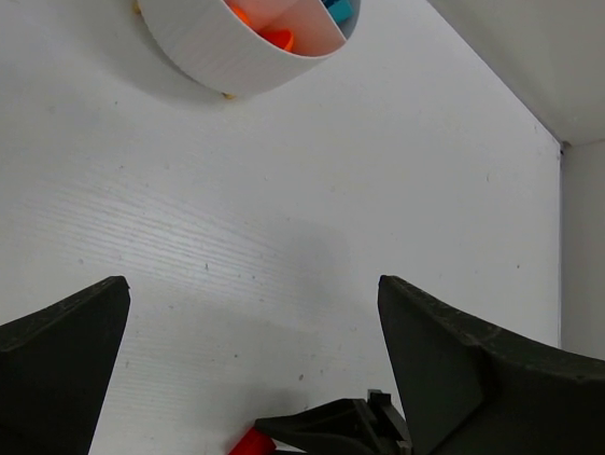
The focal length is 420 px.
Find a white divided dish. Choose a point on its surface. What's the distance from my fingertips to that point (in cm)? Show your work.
Where the fingertips would meet: pixel (250, 285), depth ≈ 14.9 cm
White divided dish: pixel (193, 25), depth ≈ 25.6 cm
Ahead = object depth − fingertip depth = 25.6 − 14.9 = 10.7 cm
Right of the fingertips ≈ -3.9 cm
Down from the fingertips ≈ -14.6 cm
Straight-line distance = √(ahead² + right² + down²) = √(10.7² + (-3.9)² + (-14.6)²) = 18.5 cm
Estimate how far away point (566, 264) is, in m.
0.769
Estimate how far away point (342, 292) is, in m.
0.403
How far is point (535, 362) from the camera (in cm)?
7.0
